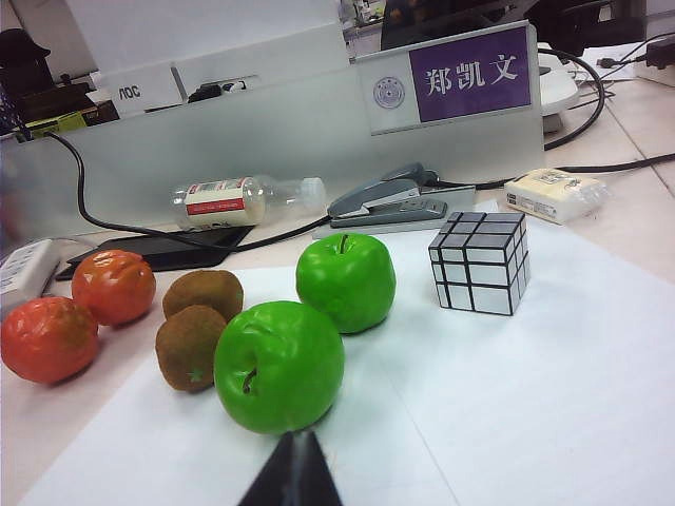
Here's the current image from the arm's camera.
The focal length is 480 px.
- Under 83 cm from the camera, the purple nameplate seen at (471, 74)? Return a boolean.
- true
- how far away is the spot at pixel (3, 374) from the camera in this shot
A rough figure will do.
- 47 cm
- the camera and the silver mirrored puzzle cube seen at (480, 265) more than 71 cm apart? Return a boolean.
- false
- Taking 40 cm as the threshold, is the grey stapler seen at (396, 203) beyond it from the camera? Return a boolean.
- true
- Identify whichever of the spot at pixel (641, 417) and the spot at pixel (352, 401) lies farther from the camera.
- the spot at pixel (352, 401)
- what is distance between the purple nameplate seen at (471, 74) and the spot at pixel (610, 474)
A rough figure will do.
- 41 cm
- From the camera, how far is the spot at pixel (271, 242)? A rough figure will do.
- 58 cm
